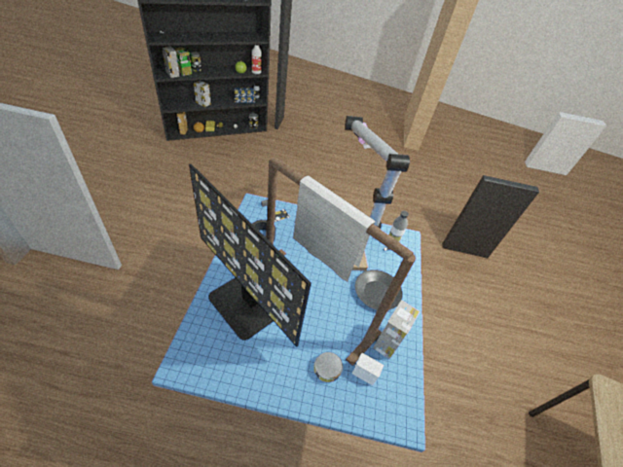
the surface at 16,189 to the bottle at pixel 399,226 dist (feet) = 6
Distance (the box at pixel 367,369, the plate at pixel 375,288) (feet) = 1
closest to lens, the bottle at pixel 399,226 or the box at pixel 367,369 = box
